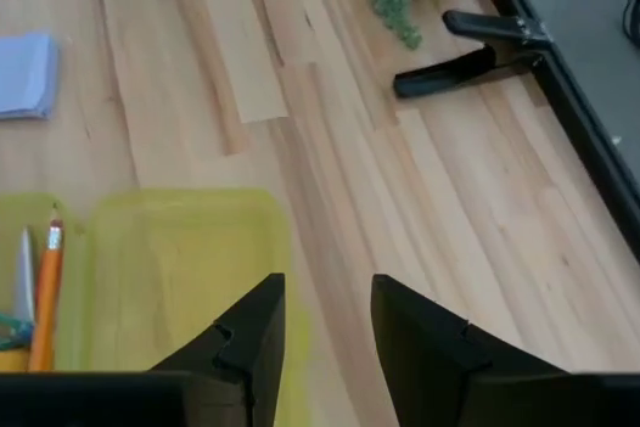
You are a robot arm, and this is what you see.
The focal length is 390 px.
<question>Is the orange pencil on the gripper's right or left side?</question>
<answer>Left</answer>
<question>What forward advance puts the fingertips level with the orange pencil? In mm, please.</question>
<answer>About 121 millimetres</answer>
